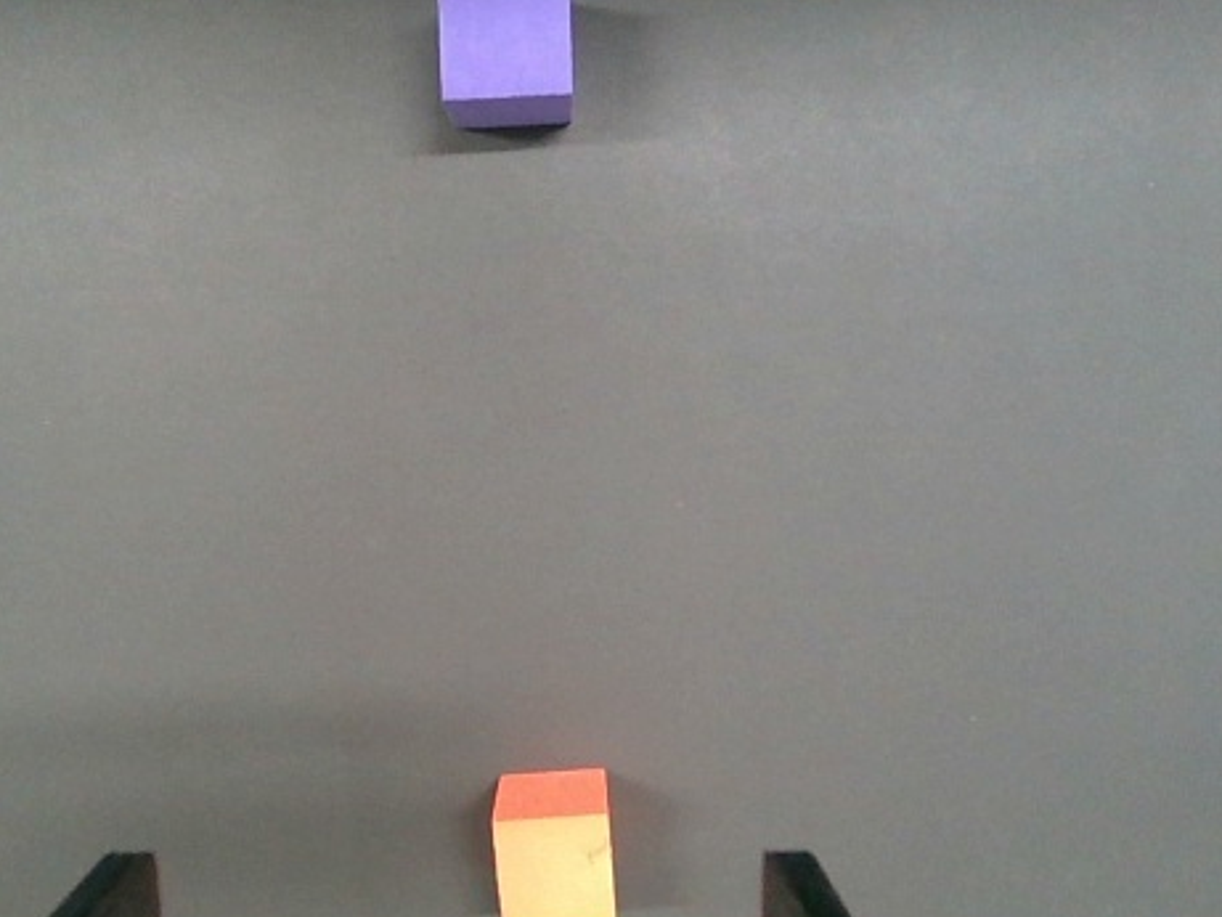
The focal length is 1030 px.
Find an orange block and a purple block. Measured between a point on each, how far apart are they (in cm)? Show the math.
Orange block: pixel (550, 828), depth ≈ 53.0 cm
Purple block: pixel (504, 11), depth ≈ 47.2 cm
Difference in the image plane ≈ 39.5 cm
Depth difference = 53.0 - 47.2 = 5.8 cm
Straight-line distance = sqrt(difference in the image plane^2 + depth difference^2) = sqrt(39.5^2 + 5.8^2) = 39.9 cm
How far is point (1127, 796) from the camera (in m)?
0.569
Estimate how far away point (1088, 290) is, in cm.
53.0
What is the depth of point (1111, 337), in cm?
53.3
